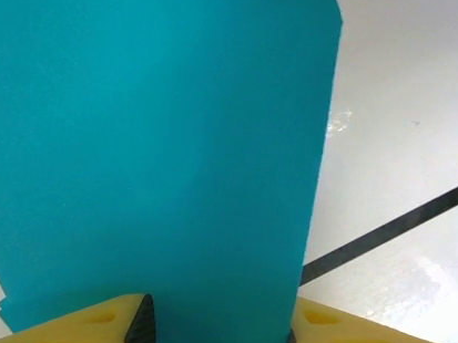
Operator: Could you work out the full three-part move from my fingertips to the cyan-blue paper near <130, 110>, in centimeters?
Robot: 1.9 left, then 3.6 up, then 2.9 forward
